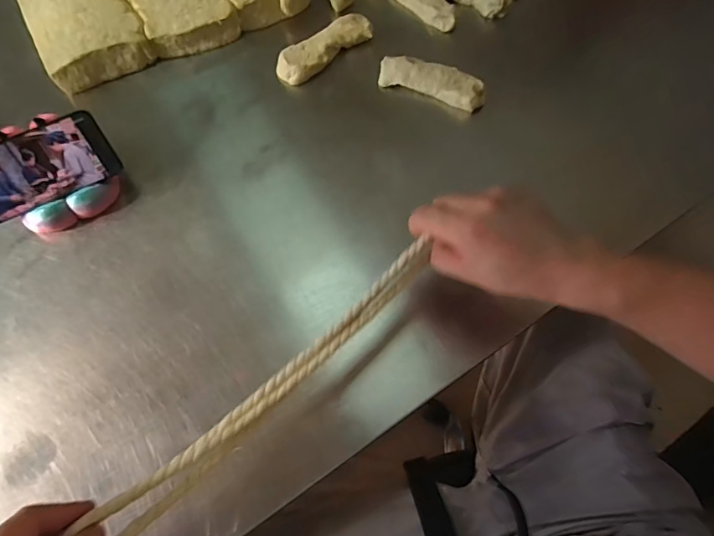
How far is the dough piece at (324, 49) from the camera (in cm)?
62.9
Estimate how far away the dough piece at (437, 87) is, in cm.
59.8
